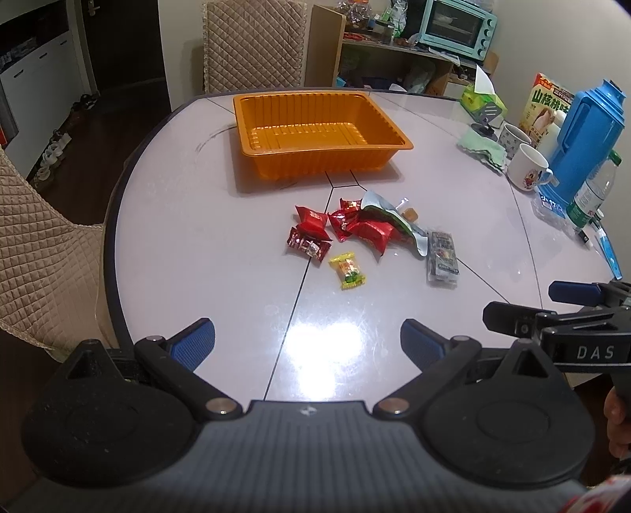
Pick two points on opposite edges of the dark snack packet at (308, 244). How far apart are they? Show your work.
Actual span: about 5.2 cm
Edge pixels: (289, 235), (326, 253)
Apparent span = sqrt((326 - 289)^2 + (253 - 235)^2) = 41 px
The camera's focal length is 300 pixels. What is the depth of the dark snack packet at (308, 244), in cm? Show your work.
Distance from the camera = focal length * actual span / apparent span = 300 * 5.2 / 41 = 38.0 cm
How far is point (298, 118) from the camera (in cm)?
55.5
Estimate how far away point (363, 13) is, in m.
0.997
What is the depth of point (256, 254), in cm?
37.2
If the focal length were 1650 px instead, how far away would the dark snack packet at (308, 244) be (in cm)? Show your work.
Distance from the camera = focal length * actual span / apparent span = 1650 * 5.2 / 41 = 209.3 cm
